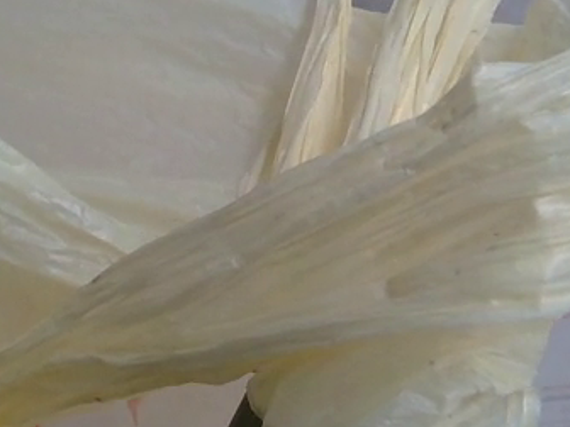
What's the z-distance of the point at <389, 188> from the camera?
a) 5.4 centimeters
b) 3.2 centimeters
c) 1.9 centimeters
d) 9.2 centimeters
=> d) 9.2 centimeters
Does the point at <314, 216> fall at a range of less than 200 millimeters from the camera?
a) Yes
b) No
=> a) Yes
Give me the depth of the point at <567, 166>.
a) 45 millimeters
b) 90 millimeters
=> b) 90 millimeters
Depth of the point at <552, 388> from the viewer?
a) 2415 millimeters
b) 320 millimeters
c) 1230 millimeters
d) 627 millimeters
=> d) 627 millimeters
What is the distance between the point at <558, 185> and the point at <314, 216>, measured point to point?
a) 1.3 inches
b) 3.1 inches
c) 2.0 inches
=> a) 1.3 inches
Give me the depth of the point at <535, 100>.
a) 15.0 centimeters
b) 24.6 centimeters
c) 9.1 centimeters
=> c) 9.1 centimeters
